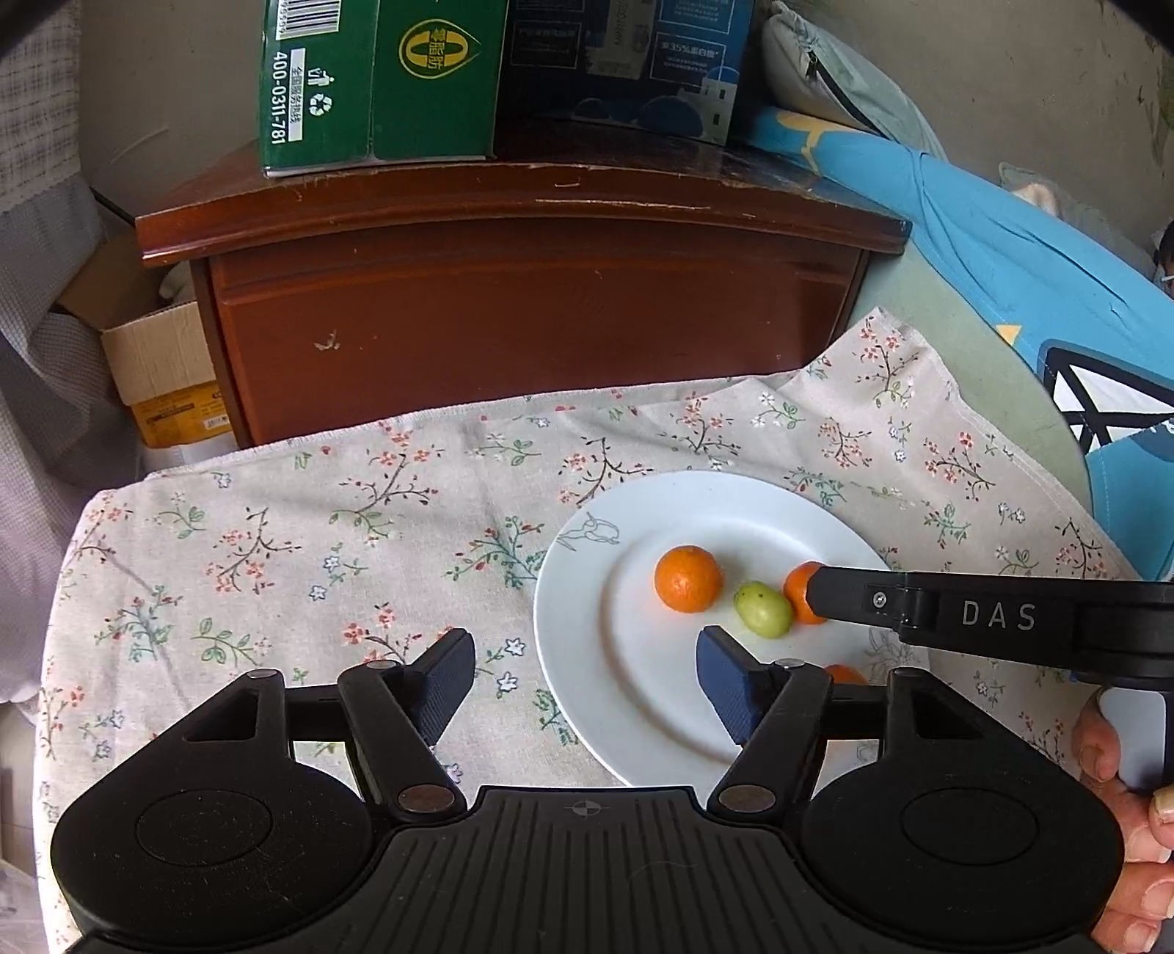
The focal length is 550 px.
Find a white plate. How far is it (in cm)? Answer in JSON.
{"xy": [587, 547], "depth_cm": 26.9}
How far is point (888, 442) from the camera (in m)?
0.378
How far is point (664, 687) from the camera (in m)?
0.229
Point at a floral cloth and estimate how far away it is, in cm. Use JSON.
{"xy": [330, 529], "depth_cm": 26.8}
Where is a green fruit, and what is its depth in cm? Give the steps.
Pixel: (763, 607)
Edge pixels: (752, 632), (774, 588)
Apparent size = sqrt((774 - 752)^2 + (632 - 588)^2) = 49 px
Actual size: about 2.3 cm
Depth = focal length * actual size / apparent size = 550 * 2.3 / 49 = 25.8 cm
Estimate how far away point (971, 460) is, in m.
0.303
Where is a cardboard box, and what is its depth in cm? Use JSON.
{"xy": [166, 366], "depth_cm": 33.6}
